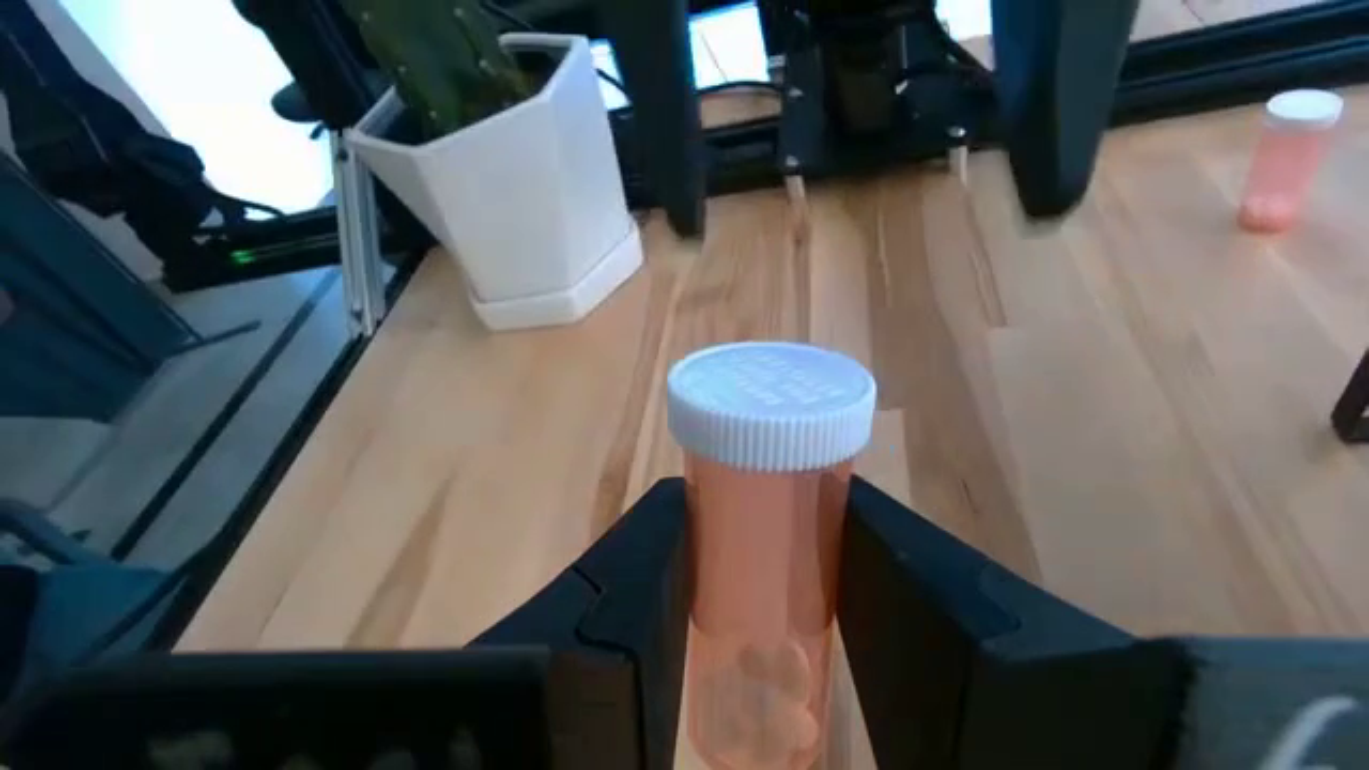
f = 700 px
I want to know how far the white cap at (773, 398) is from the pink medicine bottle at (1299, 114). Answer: ~0.366 m
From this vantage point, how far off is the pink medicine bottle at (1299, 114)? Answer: ~0.311 m
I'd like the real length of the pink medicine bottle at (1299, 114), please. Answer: ~0.065 m
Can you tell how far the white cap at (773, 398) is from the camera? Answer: ~0.088 m
